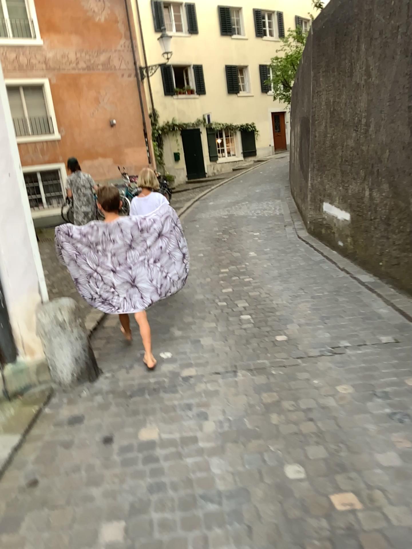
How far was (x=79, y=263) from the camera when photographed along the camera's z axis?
10.1 ft

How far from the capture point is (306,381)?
274 cm

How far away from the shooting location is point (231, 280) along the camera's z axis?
16.0ft

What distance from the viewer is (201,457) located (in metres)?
2.16

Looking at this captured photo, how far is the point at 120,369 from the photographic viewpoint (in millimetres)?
3141

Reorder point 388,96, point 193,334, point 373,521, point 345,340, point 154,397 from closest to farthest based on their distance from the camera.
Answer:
point 373,521
point 154,397
point 345,340
point 193,334
point 388,96

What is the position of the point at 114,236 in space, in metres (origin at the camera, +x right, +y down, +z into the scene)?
(-0.62, -0.25, 3.04)

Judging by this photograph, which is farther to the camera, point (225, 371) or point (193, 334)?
point (193, 334)

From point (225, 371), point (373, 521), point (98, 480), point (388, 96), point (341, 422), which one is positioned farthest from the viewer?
point (388, 96)

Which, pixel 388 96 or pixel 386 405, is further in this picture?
pixel 388 96

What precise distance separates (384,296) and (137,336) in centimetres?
214

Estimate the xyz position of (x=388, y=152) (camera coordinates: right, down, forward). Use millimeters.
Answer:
(1594, -1059, 3994)

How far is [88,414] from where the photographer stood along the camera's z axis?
103 inches

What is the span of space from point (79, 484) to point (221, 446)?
0.68 metres

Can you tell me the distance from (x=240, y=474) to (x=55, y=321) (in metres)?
1.50

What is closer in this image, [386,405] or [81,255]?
[386,405]

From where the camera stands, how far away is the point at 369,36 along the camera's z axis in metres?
4.26

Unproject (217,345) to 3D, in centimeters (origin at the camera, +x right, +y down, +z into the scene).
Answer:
(7, 54, 339)

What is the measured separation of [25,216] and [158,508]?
188 cm

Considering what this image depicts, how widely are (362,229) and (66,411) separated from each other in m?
3.32

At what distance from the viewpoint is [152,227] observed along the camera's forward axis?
10.4 ft

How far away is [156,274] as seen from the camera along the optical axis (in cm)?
317

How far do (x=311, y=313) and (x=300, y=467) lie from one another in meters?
1.89
